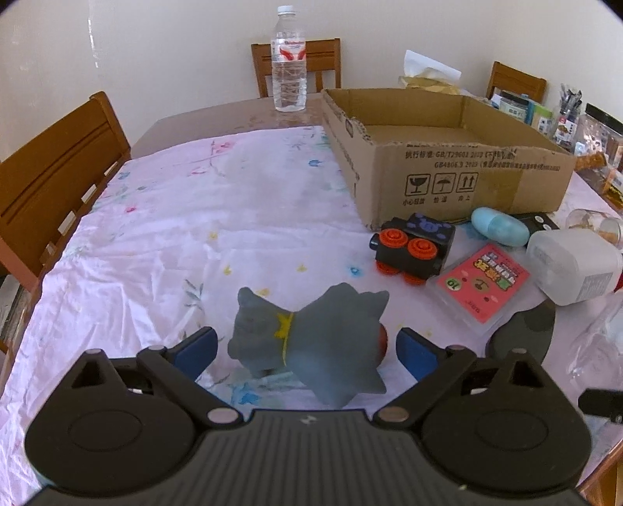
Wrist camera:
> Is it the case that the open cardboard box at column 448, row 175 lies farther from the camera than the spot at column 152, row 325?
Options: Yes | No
Yes
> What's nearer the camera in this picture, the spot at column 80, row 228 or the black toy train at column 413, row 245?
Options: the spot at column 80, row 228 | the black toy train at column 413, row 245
the black toy train at column 413, row 245
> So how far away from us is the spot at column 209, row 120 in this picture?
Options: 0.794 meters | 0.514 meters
0.514 meters
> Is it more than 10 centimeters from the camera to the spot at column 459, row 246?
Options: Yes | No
Yes
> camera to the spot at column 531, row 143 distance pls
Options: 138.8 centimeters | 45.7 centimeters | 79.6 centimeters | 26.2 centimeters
26.2 centimeters
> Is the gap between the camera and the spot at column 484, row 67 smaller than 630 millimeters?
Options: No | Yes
No
